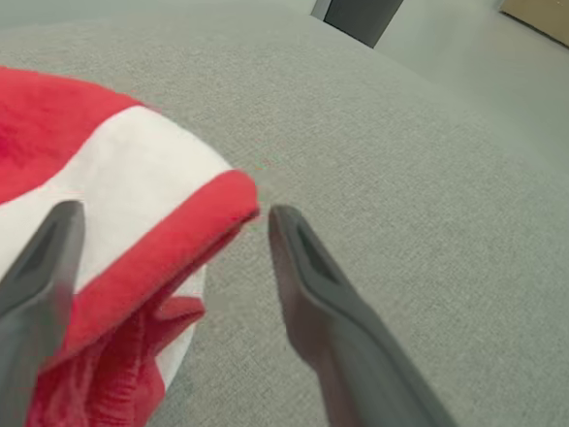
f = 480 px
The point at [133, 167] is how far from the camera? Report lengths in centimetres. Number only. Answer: 11.6
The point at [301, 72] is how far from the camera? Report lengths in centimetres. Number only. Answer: 48.4
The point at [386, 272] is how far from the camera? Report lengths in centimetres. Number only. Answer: 31.1
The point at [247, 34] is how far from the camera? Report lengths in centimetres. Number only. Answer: 51.3
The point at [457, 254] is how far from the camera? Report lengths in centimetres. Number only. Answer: 36.0
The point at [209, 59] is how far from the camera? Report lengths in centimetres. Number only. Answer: 42.9
